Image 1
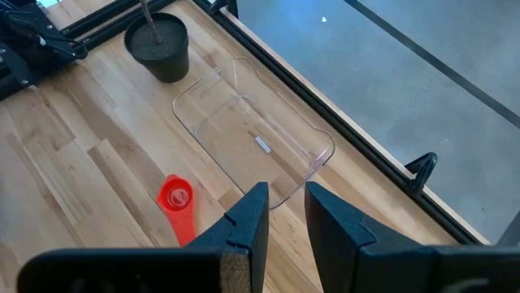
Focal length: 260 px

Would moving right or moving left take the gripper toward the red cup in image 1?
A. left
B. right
A
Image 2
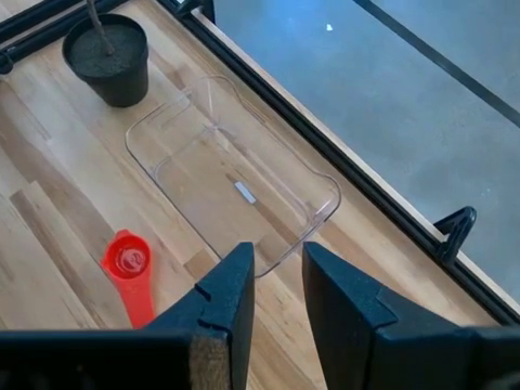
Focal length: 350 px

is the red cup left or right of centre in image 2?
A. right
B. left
B
